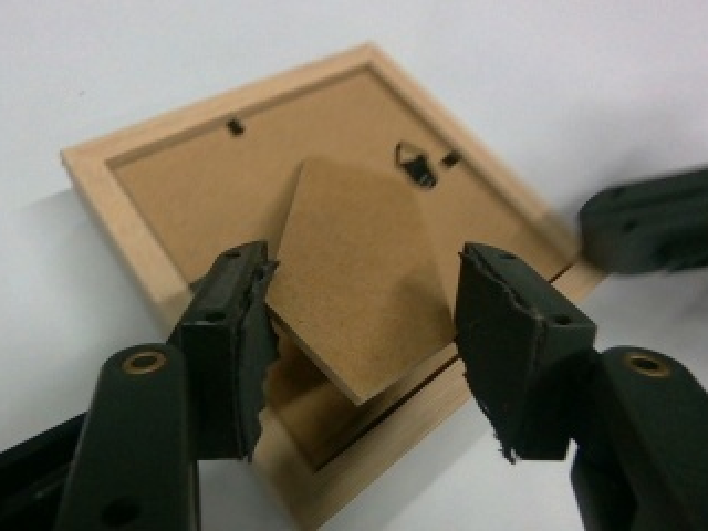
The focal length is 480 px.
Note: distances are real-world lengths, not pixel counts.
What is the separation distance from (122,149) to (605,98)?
234 mm

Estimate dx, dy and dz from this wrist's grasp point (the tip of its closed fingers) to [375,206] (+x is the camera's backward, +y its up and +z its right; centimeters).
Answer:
(-1.3, 2.3, 0.4)

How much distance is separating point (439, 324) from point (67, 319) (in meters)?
0.111

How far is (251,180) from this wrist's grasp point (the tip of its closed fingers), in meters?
0.056

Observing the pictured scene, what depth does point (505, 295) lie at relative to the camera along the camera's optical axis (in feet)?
0.261

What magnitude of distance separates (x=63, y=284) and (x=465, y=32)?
22.8cm

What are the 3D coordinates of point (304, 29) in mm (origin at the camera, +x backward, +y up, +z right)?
(-230, 114, -24)

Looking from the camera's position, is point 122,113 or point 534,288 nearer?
point 534,288

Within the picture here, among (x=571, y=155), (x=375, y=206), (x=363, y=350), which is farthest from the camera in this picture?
(x=571, y=155)

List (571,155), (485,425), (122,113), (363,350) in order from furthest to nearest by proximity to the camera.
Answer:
(571,155) > (122,113) > (485,425) > (363,350)

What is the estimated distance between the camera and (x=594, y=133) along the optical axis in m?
0.237

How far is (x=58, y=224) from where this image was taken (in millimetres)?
152

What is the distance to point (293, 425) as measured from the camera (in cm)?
11.0

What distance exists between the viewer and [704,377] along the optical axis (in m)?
0.180

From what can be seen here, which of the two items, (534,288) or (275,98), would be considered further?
(275,98)

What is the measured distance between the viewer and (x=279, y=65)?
0.701ft

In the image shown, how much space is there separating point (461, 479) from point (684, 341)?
0.351 ft

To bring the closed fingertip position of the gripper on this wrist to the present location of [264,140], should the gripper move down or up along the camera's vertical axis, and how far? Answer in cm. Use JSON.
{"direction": "up", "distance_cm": 4.8}

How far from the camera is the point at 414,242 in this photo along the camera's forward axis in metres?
0.115

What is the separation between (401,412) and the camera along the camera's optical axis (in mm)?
115

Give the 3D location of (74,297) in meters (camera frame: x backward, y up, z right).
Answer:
(-0.142, -0.010, -0.086)

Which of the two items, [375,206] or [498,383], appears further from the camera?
[375,206]

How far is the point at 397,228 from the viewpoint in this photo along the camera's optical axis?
11.8 centimetres

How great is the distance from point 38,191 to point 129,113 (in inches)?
1.83

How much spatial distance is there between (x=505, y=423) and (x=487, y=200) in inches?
3.87

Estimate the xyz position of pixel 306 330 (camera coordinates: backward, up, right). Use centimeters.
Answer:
(-8.5, -1.2, -0.9)

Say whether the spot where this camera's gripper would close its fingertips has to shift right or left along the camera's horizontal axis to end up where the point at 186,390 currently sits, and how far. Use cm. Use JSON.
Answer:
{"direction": "left", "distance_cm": 2.4}
